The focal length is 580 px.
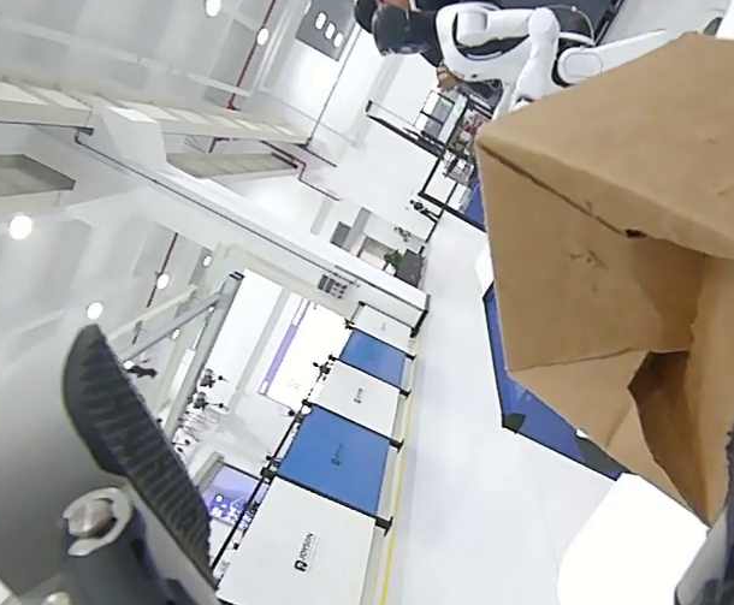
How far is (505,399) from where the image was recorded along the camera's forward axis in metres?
0.77

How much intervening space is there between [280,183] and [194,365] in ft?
9.99

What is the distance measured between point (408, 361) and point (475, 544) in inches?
188.35

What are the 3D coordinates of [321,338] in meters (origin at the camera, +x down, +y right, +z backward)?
(0.504, -0.609, -8.160)

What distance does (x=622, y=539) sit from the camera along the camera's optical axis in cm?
56.1

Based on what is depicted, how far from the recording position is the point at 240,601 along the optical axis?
11.672 ft

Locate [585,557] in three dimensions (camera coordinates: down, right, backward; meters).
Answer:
(0.292, 0.246, -0.613)

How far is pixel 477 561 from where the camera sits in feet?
9.04

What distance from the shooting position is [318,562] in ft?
13.36

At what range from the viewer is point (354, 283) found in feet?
27.11

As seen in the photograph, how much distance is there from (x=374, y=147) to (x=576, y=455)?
27.905ft

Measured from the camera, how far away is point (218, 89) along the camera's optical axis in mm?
9479

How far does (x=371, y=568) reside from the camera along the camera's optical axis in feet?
13.88

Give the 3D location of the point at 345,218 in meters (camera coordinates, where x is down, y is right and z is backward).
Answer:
(-1.287, -0.308, -9.105)

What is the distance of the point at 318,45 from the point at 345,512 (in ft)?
23.91

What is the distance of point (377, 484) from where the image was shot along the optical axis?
5.11 metres

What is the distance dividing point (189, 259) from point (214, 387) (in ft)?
6.60

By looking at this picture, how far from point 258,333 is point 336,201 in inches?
94.80
